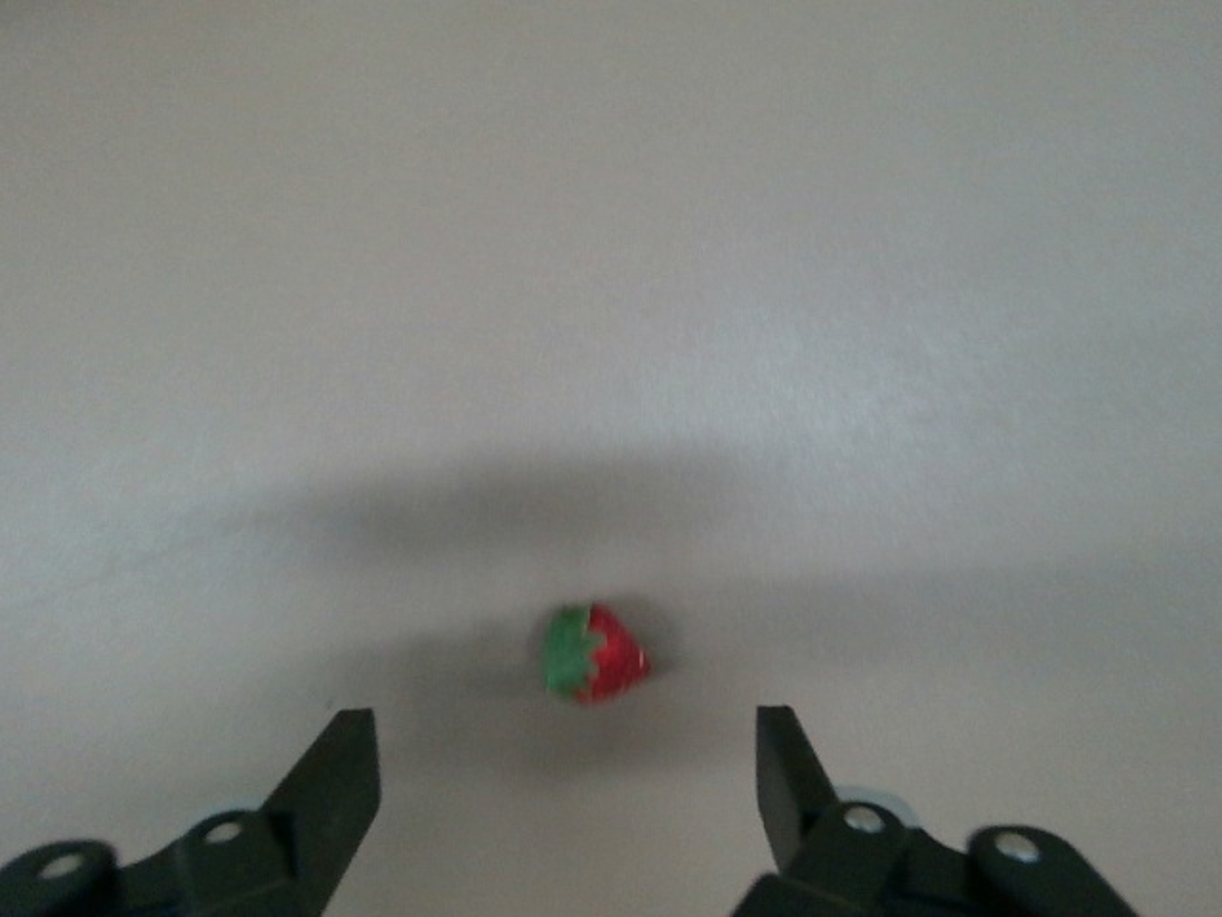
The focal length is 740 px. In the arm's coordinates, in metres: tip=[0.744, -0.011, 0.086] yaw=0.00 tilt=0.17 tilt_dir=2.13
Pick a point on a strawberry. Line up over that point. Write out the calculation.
Strawberry: at (594, 656)
Spot straight below the gripper: (604, 644)
Gap right in the picture ≈ -0.003 m
Gap up in the picture ≈ -0.004 m
Picture right, in the arm's axes = (cos(yaw), sin(yaw)) = (cos(0.00), sin(0.00)) = (1.000, 0.000)
Picture up, in the arm's axes = (-sin(yaw), cos(yaw)) = (0.000, 1.000)
Move = gap right · picture right + gap up · picture up = -0.003 · (1.000, 0.000) + (-0.004) · (0.000, 1.000) = (-0.003, -0.004) m
New position = tip + move = (0.744, -0.011) + (-0.003, -0.004) = (0.741, -0.015) m
Distance to move = √((-0.003)² + (-0.004)²) = 0.005 m
Lined up to begin with (within 0.02 m)? 0.005 < 0.02, so yes
